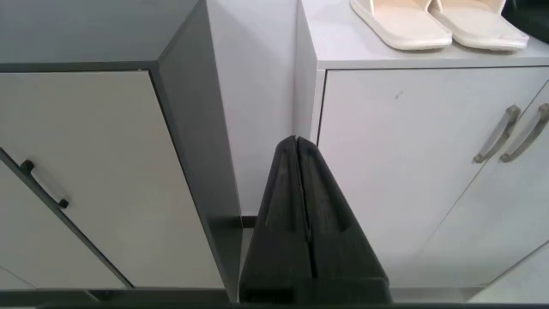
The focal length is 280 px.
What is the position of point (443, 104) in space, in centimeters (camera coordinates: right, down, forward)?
(15.2, -4.9, 25.0)

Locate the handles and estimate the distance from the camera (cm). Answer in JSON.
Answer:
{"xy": [503, 136], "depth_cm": 27.0}

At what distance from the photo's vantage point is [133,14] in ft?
1.06

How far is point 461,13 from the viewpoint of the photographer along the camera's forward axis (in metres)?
0.25

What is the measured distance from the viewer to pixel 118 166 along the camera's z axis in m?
0.33

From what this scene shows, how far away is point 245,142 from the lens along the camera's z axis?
576 mm

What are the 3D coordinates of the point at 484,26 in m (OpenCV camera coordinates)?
(0.176, -0.110, 0.231)

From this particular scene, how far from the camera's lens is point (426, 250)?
1.473ft

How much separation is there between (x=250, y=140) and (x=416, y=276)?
1.355 ft

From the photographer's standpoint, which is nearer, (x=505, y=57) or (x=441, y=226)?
(x=505, y=57)

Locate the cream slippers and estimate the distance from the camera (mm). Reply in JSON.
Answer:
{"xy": [437, 21], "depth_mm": 256}

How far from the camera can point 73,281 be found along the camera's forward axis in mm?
564

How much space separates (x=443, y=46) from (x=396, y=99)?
5.3cm

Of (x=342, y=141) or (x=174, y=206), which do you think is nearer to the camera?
(x=342, y=141)

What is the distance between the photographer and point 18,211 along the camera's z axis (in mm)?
390

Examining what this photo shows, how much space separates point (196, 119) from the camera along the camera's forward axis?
362mm

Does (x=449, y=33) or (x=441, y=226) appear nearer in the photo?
(x=449, y=33)

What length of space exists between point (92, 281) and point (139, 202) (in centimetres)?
32.2

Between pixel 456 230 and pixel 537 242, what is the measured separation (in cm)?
14.9
